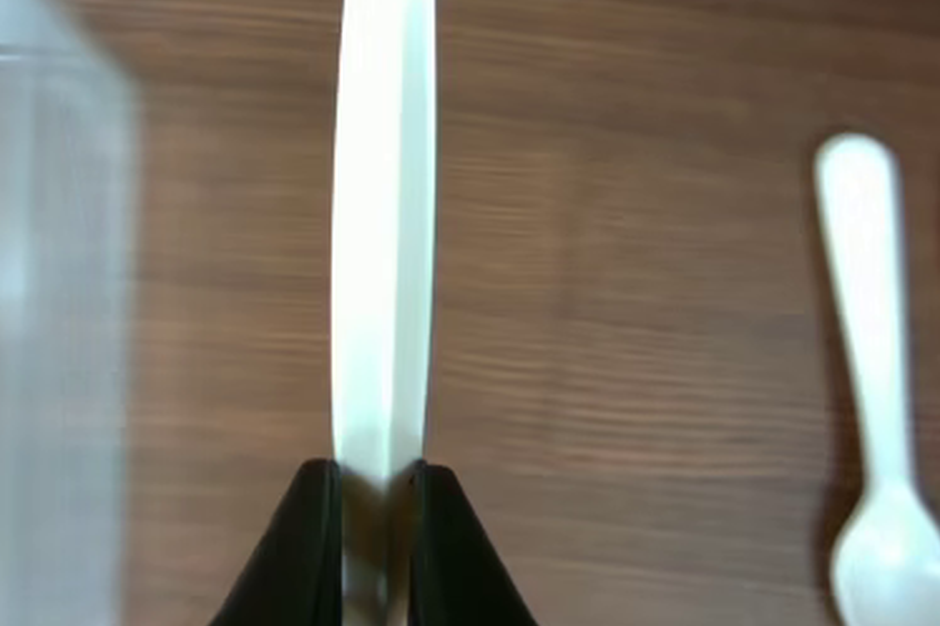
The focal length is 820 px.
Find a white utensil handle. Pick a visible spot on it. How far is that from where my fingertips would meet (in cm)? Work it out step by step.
Where the fingertips would meet: at (372, 501), depth ~ 9.5 cm
White utensil handle: at (860, 204), depth ~ 24.7 cm
Forward = object depth - fingertip depth = 24.7 - 9.5 = 15.2 cm
Right of the fingertips ~ 14.8 cm
Down from the fingertips ~ -3.4 cm
Total distance = sqrt(forward**2 + right**2 + down**2) = sqrt(15.2**2 + 14.8**2 + (-3.4)**2) = 21.5 cm
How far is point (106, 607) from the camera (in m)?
0.242
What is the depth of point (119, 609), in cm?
24.2
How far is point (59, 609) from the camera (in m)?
0.241
